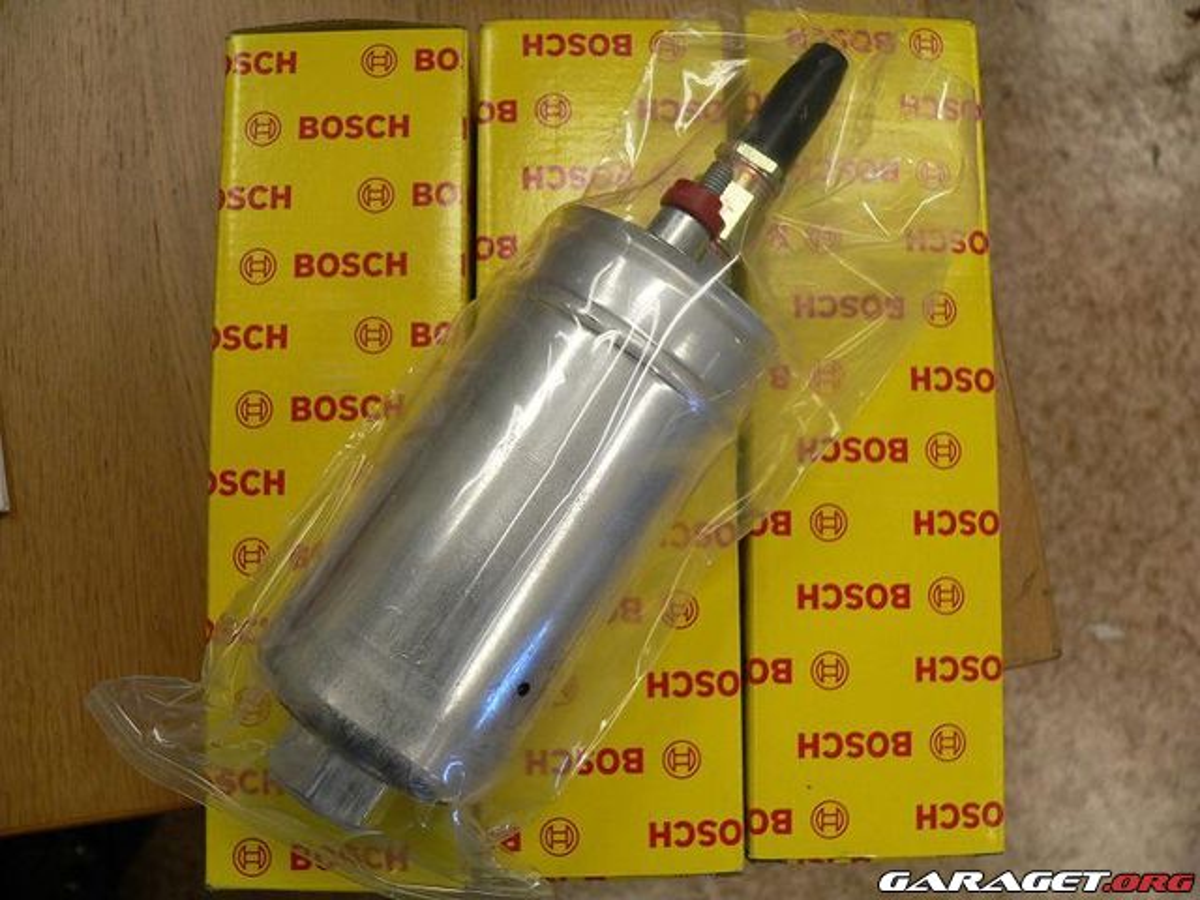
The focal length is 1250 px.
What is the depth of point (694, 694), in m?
0.32
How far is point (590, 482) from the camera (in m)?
0.26
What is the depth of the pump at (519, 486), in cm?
29.4
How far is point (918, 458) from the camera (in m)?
0.33
